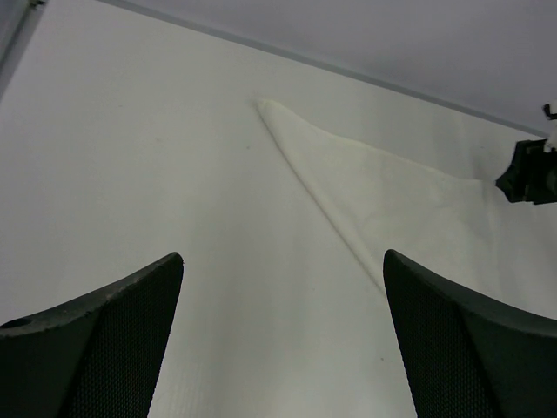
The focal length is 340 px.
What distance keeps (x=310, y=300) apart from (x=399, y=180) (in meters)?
0.271

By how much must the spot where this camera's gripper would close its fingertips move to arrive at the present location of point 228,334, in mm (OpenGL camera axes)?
(-66, -134, -269)

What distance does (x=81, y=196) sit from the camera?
42.2 centimetres

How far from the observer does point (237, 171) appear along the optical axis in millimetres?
502

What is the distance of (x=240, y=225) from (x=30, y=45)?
0.390 m

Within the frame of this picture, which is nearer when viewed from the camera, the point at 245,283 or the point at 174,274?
the point at 174,274

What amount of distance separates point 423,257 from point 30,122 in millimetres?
596

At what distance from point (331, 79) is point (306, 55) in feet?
0.215

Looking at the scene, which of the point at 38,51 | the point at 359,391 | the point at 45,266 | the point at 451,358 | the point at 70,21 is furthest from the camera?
the point at 70,21

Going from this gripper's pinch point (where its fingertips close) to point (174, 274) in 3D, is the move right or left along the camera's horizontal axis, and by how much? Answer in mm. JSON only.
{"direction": "left", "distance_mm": 42}

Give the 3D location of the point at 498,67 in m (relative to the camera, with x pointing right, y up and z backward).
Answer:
(0.410, 0.273, -0.643)

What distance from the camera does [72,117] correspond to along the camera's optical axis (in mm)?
456

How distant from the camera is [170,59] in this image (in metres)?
0.539

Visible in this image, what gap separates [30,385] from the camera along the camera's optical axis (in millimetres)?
61

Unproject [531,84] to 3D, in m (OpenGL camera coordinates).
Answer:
(0.497, 0.253, -0.675)

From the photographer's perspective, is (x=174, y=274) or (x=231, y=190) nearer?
(x=174, y=274)

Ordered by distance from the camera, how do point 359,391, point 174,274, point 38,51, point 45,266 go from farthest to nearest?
point 38,51 > point 359,391 > point 45,266 > point 174,274

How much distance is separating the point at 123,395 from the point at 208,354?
334 millimetres

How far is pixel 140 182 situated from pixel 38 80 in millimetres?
200

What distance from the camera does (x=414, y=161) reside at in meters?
0.619

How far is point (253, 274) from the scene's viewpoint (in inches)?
17.91

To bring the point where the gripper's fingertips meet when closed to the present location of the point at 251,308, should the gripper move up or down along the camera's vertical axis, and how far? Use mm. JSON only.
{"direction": "down", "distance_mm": 107}

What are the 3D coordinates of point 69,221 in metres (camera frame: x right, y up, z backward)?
(-0.258, -0.013, -0.408)

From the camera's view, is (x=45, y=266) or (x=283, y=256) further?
(x=283, y=256)

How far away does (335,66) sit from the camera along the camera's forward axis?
0.651 meters

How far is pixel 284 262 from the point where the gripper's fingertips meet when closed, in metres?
0.329

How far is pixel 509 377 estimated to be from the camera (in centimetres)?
6.5
